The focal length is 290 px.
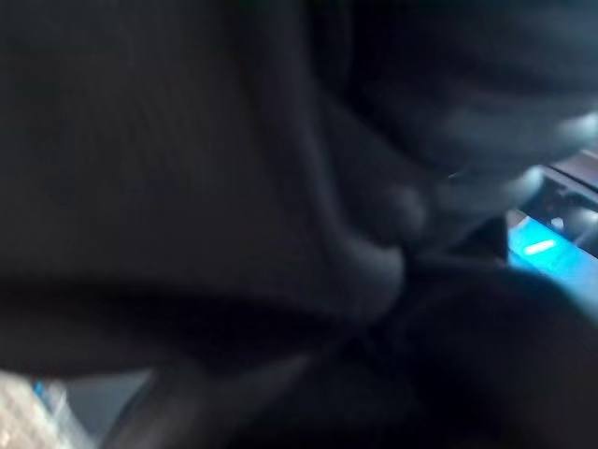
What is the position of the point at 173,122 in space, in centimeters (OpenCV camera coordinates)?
(-1.9, -1.7, 4.2)

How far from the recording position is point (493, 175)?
63 millimetres

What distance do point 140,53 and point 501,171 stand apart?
0.225ft

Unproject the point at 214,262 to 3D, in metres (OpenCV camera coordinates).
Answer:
(-0.015, 0.003, 0.047)

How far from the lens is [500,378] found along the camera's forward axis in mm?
58

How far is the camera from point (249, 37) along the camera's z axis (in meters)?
0.044

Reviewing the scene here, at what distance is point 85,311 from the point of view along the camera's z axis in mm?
45

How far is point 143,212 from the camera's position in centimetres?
4.3

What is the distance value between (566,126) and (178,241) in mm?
72

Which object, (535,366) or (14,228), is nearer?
(14,228)

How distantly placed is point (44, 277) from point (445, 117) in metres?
0.071

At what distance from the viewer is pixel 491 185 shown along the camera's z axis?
2.51 inches

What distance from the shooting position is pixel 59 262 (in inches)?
1.58

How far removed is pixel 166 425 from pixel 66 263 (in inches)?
1.41

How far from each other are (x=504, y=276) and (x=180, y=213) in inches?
2.78

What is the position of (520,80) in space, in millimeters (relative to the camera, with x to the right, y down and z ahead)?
(37, -27, 50)

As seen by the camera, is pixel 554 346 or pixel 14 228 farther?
pixel 554 346

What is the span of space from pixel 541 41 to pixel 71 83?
0.070 m

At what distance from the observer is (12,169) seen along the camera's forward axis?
37 mm

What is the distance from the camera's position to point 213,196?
1.80 inches
